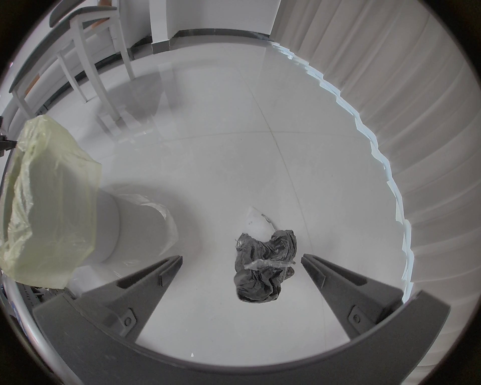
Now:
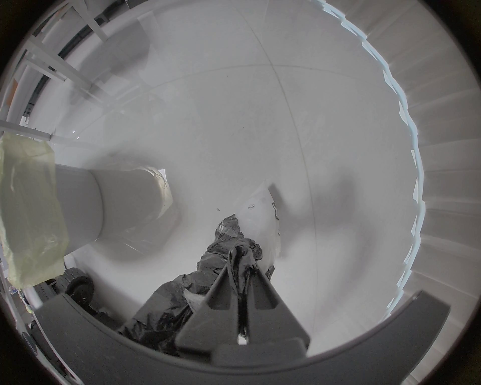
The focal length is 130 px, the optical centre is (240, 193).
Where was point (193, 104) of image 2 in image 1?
[216, 157]
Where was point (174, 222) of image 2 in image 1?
[195, 250]
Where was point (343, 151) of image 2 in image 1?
[326, 191]
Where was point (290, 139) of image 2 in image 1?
[287, 186]
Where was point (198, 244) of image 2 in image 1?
[215, 270]
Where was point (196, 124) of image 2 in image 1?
[218, 172]
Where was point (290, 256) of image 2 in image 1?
[295, 279]
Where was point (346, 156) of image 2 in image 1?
[329, 195]
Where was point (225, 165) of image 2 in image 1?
[241, 204]
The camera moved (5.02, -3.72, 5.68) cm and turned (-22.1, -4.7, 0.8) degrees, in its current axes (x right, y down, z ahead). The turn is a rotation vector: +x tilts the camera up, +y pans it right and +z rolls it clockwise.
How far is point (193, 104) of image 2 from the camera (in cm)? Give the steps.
Match in image 1: (216, 157)
Lens distortion: too large to triangulate
Depth ≈ 20.9 cm
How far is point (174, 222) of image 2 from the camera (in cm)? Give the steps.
Match in image 1: (195, 250)
Lens distortion: too large to triangulate
Depth ≈ 21.8 cm
